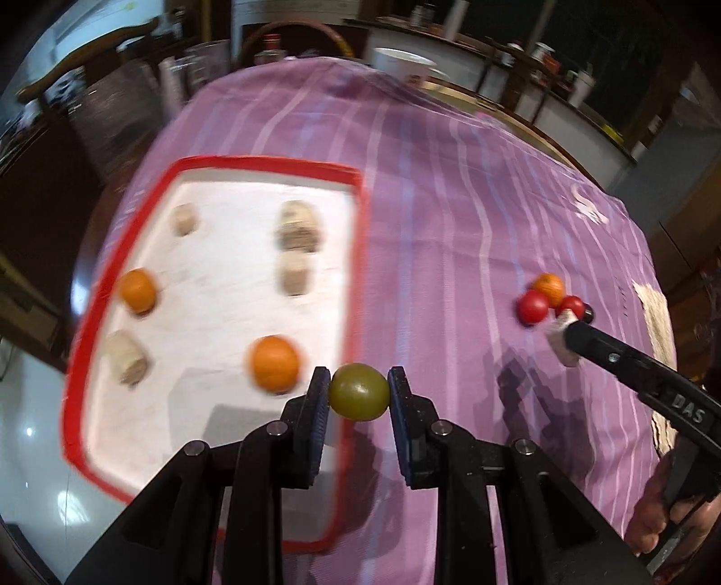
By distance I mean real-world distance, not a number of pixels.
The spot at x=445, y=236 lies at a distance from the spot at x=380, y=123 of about 22.7 cm.
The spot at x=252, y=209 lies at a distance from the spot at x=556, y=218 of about 41.1 cm.
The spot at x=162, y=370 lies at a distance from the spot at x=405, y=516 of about 19.4 cm.
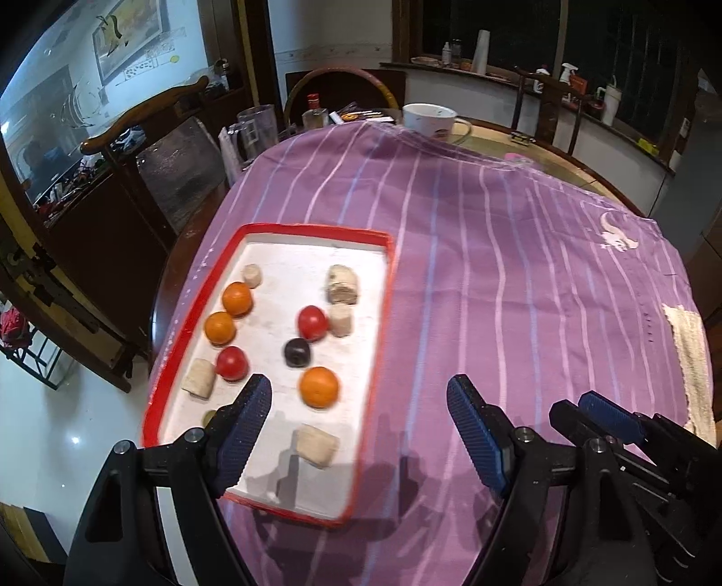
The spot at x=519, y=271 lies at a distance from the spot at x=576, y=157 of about 147.1 cm.
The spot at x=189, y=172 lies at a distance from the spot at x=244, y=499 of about 72.3 cm.
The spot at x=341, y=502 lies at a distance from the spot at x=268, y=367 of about 14.3 cm.
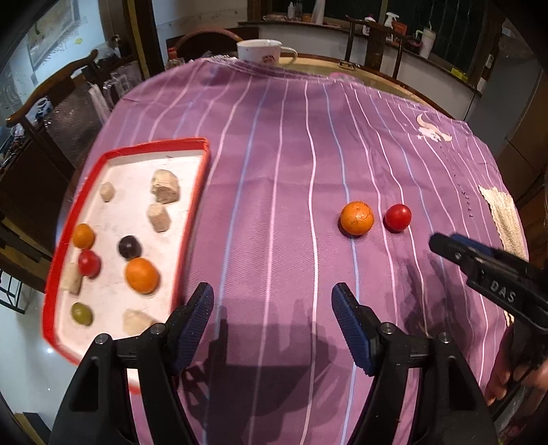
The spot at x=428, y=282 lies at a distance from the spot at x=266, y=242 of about 19.2 cm.
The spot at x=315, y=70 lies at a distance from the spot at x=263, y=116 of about 35.0 cm.
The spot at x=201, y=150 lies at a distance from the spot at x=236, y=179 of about 7.4 cm.
